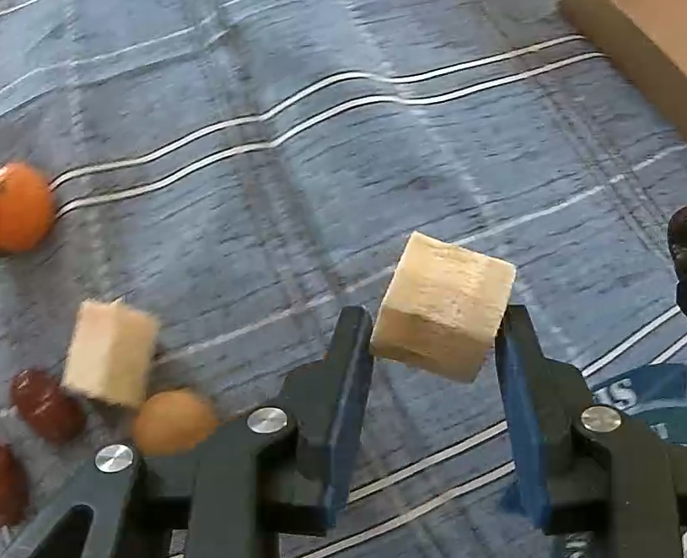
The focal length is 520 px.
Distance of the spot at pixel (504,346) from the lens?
about 10.5 centimeters

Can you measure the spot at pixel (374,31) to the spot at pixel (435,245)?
about 17.0 centimeters

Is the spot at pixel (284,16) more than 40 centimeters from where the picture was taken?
no

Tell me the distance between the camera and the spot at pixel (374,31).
about 24.2 centimeters

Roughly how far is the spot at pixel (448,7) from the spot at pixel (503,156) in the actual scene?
about 10.1 centimeters

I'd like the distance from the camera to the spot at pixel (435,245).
about 11.9 centimeters

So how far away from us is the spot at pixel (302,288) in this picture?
about 19.6 centimeters

